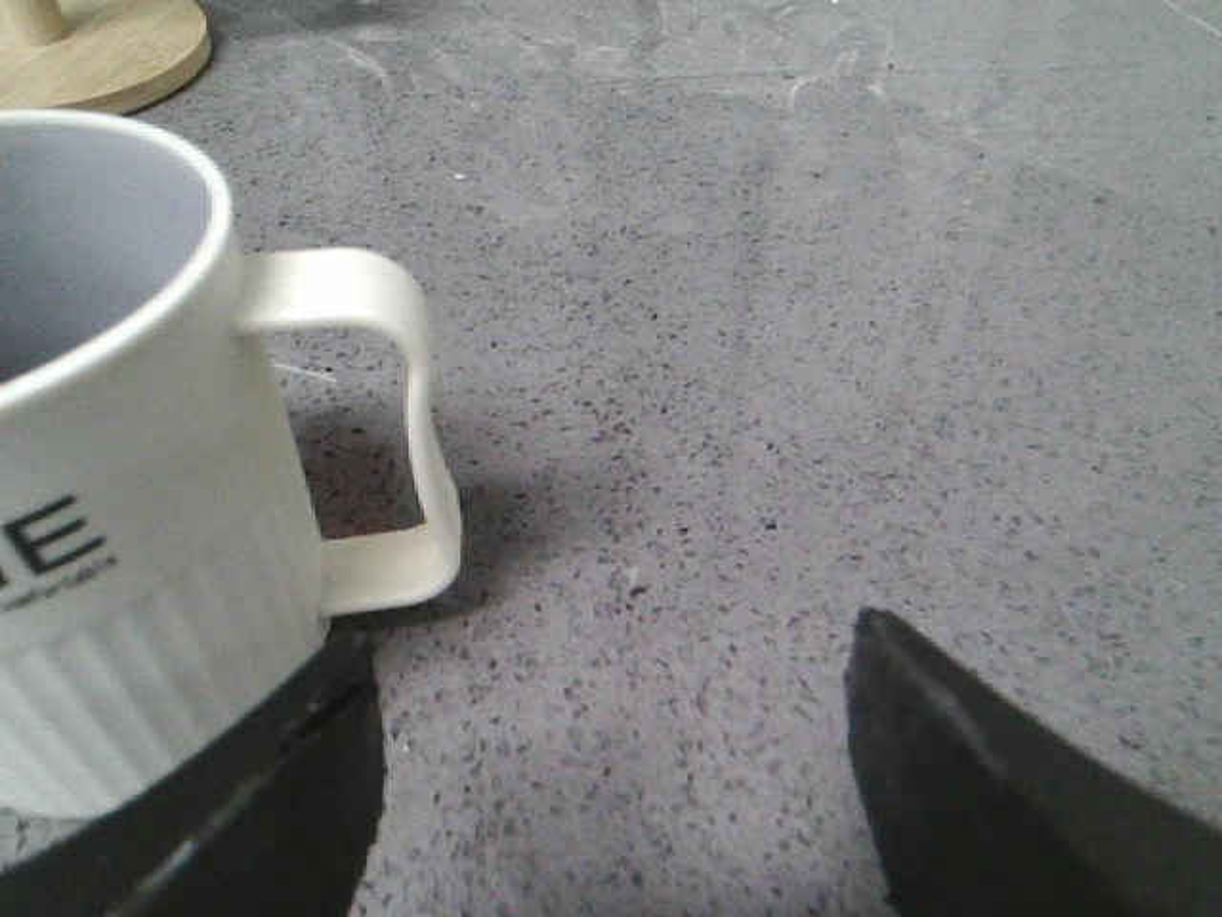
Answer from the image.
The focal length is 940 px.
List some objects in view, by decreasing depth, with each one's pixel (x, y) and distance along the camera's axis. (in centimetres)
1. round wooden stand: [109, 56], 36.8 cm
2. white mug: [165, 564], 13.7 cm

